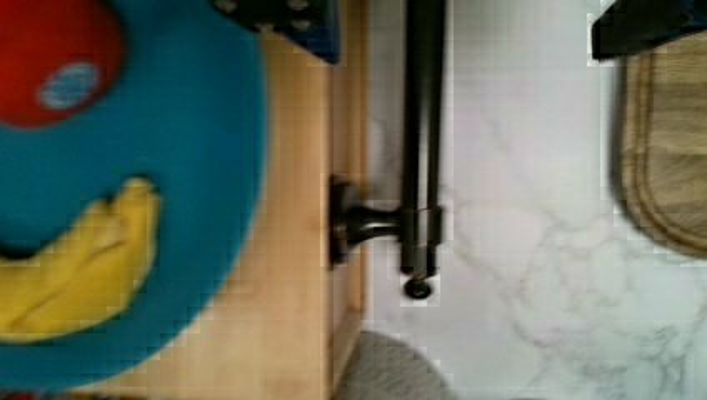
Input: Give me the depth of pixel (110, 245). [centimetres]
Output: 21.8
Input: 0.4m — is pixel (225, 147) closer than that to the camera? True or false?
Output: true
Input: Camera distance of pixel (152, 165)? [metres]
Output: 0.231
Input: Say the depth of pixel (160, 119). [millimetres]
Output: 227
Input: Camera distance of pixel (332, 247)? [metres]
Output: 0.257
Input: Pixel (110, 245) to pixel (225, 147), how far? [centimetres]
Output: 6.4
